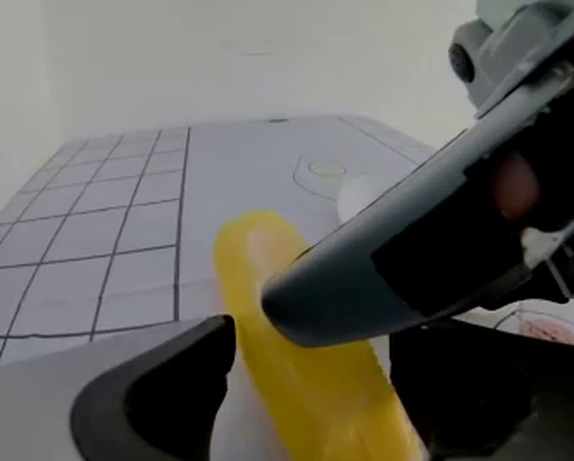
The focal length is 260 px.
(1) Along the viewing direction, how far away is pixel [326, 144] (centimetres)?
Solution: 36.5 centimetres or so.
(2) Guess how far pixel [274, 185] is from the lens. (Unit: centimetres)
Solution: I'd estimate 26.7 centimetres.
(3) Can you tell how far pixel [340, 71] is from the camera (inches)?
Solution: Pixel [340, 71] sits about 17.3 inches away.
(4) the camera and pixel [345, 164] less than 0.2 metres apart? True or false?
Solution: false
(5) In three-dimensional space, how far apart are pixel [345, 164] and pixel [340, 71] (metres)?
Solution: I get 0.262 metres.
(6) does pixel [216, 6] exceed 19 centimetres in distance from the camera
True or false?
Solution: true
